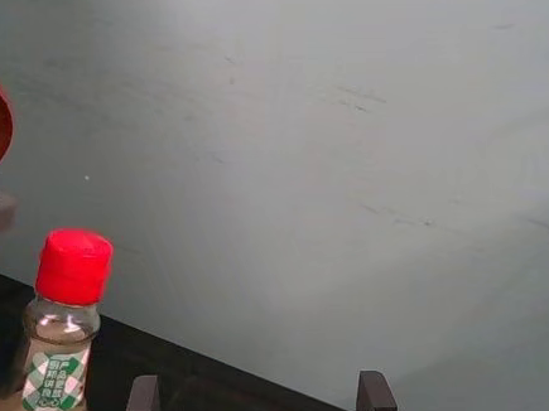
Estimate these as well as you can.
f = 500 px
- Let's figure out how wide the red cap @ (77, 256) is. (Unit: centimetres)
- ~3.0 centimetres
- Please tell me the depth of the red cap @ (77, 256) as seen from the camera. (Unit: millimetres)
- ~214 millimetres
